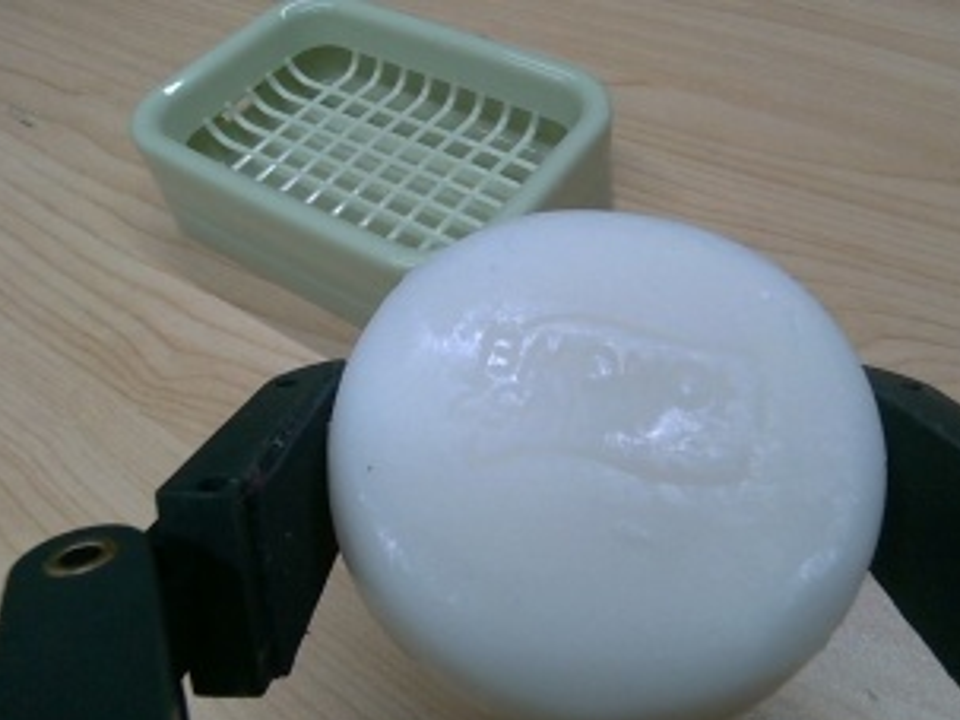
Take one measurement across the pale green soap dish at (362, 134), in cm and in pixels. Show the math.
Actual span ≈ 11.4 cm
Opposite edges: (185, 230), (542, 58)
Apparent span = √((542 - 185)² + (230 - 58)²) = 396 px
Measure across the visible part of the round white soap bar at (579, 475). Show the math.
Actual span ≈ 6.0 cm
Opposite edges: (331, 475), (882, 475)
Apparent span = 882 - 331 = 551 px
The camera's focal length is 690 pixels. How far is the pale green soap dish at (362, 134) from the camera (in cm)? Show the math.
Distance = focal length · actual span / apparent span = 690 · 11.4 / 396 = 19.9 cm
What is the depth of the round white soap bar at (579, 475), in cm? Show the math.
Distance = focal length · actual span / apparent span = 690 · 6.0 / 551 = 7.5 cm
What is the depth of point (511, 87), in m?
0.197
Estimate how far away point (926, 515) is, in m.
0.078
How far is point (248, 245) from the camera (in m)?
0.187
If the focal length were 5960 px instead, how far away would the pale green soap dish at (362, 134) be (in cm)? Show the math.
Distance = focal length · actual span / apparent span = 5960 · 11.4 / 396 = 171.6 cm
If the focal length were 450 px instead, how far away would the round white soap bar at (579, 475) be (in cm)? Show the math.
Distance = focal length · actual span / apparent span = 450 · 6.0 / 551 = 4.9 cm
